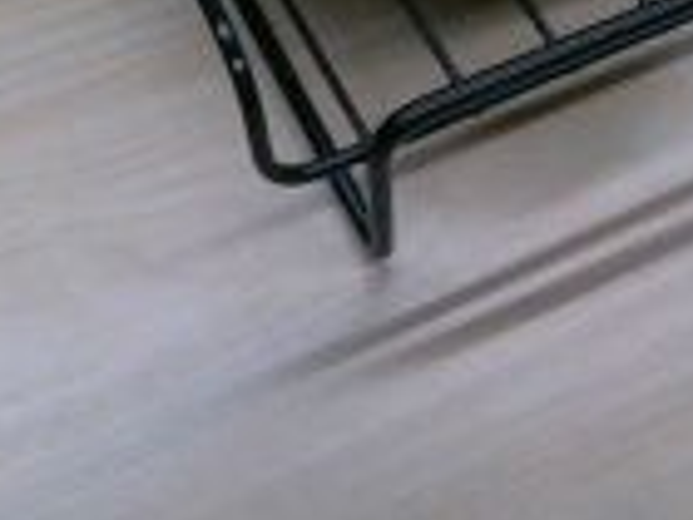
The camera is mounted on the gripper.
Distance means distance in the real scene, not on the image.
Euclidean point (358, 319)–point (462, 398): 2.4 centimeters.
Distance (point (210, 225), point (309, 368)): 3.5 centimeters.
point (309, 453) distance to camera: 18.3 centimeters.
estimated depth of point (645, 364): 18.7 centimeters.
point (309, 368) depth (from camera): 19.0 centimeters.
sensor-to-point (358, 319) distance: 19.3 centimeters.
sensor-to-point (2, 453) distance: 18.5 centimeters.
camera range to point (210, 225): 20.3 centimeters.
